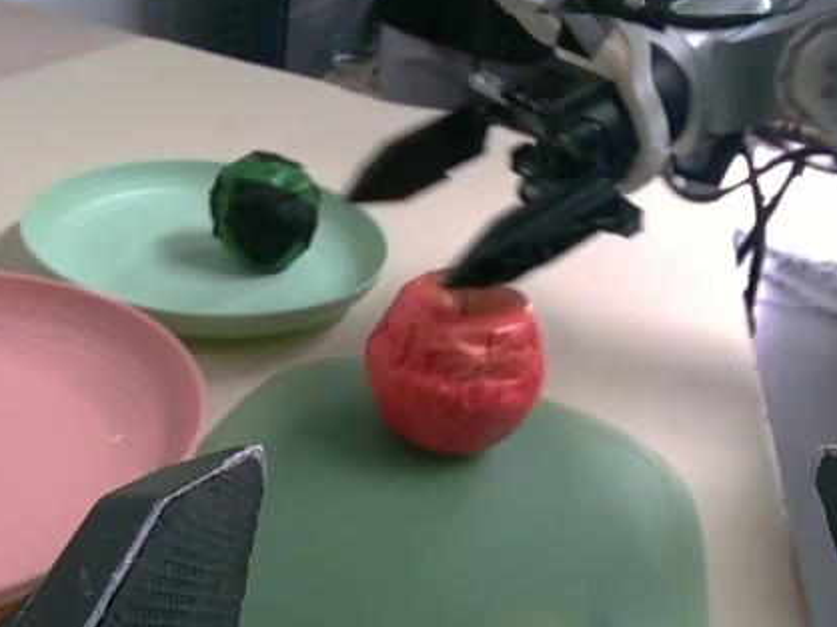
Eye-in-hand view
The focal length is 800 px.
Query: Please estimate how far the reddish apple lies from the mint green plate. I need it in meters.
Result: about 0.223 m
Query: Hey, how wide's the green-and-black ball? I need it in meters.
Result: about 0.059 m
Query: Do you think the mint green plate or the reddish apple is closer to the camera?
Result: the reddish apple
